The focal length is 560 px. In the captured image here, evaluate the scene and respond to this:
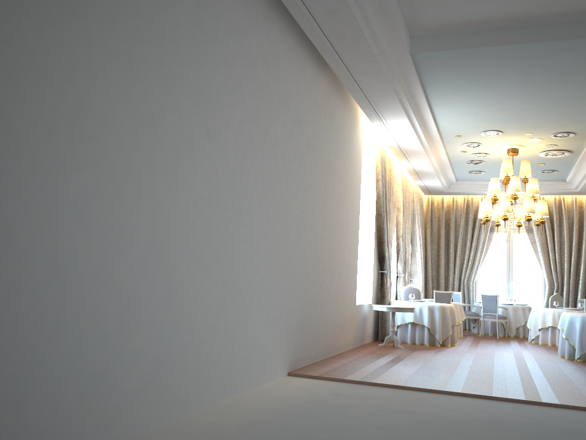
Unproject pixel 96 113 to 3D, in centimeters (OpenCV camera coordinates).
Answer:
(-125, -68, 358)

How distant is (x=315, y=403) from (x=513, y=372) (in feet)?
13.3

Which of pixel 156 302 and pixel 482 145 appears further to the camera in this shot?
pixel 482 145

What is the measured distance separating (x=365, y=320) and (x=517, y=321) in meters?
6.14

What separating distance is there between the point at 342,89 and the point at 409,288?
594cm

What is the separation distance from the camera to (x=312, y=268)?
781 cm

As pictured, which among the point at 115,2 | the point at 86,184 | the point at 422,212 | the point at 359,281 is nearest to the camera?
the point at 86,184

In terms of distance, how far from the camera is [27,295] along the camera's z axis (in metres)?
3.08

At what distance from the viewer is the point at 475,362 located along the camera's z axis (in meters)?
9.09

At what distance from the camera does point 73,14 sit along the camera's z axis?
336 centimetres

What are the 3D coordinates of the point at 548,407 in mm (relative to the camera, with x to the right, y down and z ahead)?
(2665, 1952, 5909)

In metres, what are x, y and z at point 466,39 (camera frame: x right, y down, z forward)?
(2.32, -2.41, 7.51)

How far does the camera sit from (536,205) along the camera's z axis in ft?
40.3

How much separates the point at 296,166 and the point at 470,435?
379cm

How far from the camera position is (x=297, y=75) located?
710 cm

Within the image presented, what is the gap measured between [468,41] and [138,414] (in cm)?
617

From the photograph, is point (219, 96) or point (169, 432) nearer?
point (169, 432)

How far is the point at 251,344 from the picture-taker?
19.4ft

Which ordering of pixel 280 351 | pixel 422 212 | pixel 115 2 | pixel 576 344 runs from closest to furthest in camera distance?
pixel 115 2 < pixel 280 351 < pixel 576 344 < pixel 422 212

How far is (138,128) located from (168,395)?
2.07 meters

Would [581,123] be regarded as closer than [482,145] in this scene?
Yes

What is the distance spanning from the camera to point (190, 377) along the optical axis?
15.5ft

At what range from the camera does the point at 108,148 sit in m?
3.69
